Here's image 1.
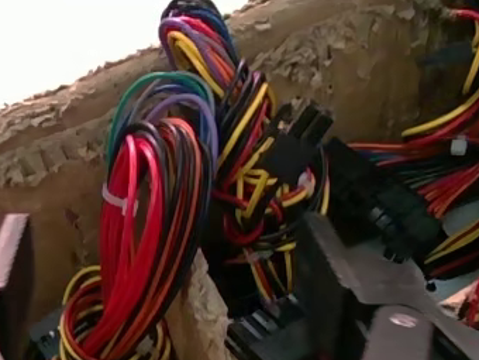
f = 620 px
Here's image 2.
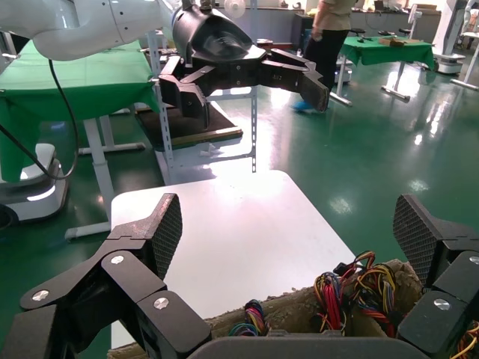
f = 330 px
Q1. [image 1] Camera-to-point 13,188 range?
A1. 7.6 inches

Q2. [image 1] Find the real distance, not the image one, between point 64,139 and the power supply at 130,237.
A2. 1.8 inches

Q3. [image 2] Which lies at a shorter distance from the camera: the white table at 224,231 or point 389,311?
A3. point 389,311

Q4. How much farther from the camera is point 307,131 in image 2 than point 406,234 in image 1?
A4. 107.1 inches

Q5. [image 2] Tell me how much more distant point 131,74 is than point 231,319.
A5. 43.0 inches

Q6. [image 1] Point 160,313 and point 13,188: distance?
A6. 2.6 inches

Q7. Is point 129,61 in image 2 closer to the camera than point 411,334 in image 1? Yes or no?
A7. no

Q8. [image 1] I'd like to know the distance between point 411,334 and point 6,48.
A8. 25.9 inches

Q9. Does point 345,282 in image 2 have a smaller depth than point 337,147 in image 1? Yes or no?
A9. no

